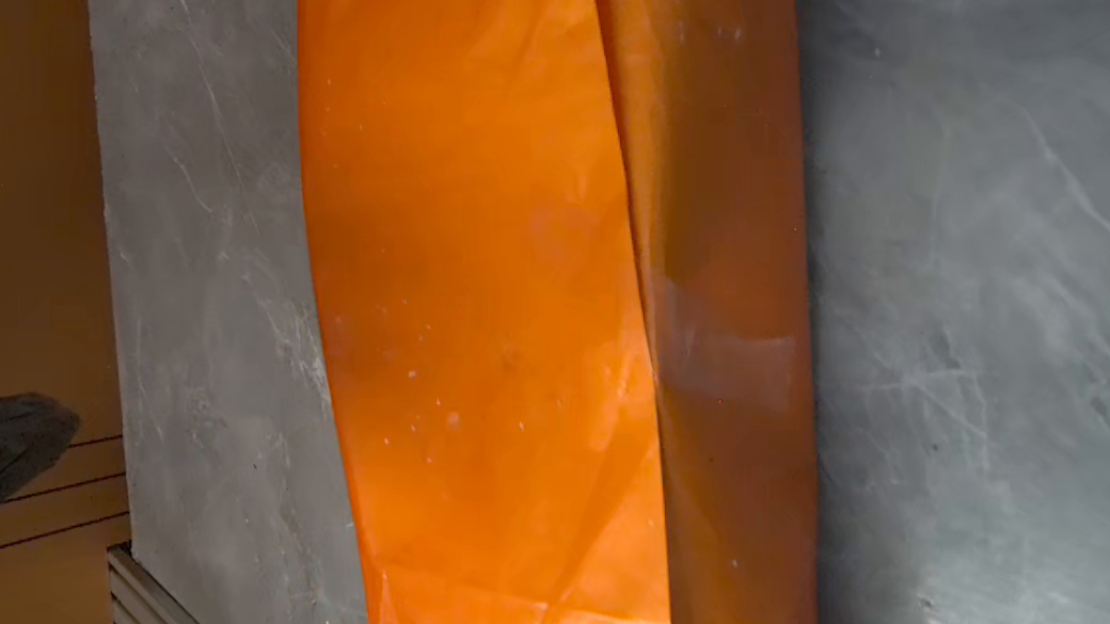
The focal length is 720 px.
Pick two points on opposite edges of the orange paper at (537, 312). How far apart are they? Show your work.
Actual span ~ 14.8 cm
Edge pixels: (320, 321), (806, 301)
Span in the image = sqrt((806 - 320)**2 + (321 - 301)**2) = 486 px
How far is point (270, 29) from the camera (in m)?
0.39
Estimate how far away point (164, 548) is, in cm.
58.5
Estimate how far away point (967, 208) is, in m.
0.18
